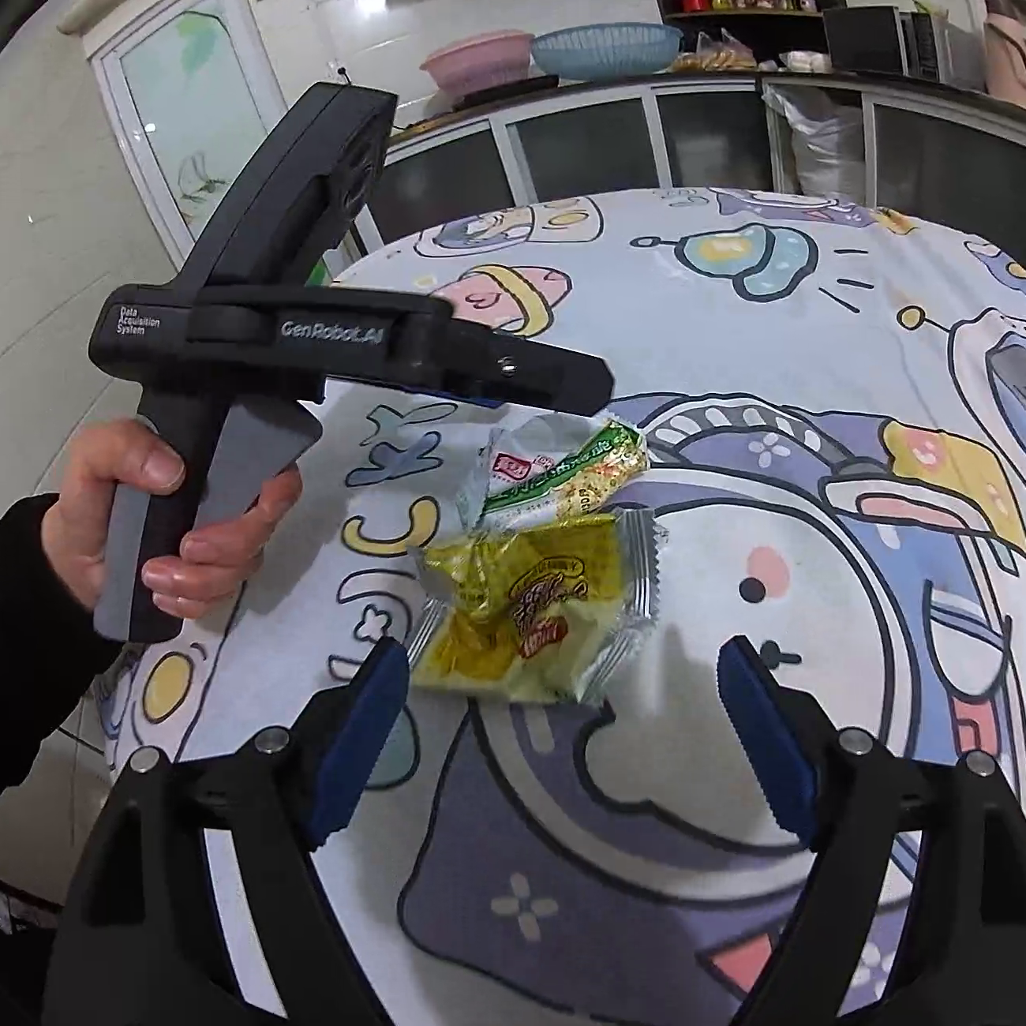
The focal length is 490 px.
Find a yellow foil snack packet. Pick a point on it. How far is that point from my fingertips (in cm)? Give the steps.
Where the fingertips would meet: pixel (569, 646), depth ≈ 12.9 cm
Yellow foil snack packet: pixel (535, 614), depth ≈ 14.3 cm
Forward = object depth − fingertip depth = 14.3 − 12.9 = 1.4 cm
Right of the fingertips ≈ -1.0 cm
Down from the fingertips ≈ -0.6 cm
Straight-line distance = √(forward² + right² + down²) = √(1.4² + (-1.0)² + (-0.6)²) = 1.8 cm
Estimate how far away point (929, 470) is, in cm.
17.2
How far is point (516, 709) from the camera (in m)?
0.152
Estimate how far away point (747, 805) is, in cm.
11.6
